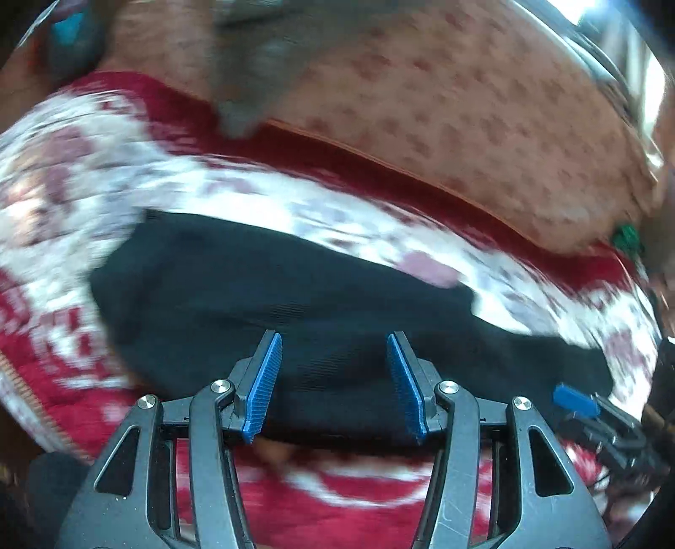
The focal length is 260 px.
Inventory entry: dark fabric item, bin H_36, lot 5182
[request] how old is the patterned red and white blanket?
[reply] Can't tell from a photo.
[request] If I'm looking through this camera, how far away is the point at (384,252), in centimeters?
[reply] 27.1 centimetres
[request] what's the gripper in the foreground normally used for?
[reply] It's used for grasping and holding objects so they can be picked up or moved.
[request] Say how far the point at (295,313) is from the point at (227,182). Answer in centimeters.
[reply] 22.2 centimetres
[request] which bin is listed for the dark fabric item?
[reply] It's listed in bin H_36.
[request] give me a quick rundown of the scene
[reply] A dark piece of fabric, possibly a garment, is spread on a red and white floral blanket, with a gripper with blue pads in the foreground. Behind it is a brownish-pink surface with a darker pattern, and part of another blue-tipped gripper shows at the right. The view is tilted and a bit blurry.
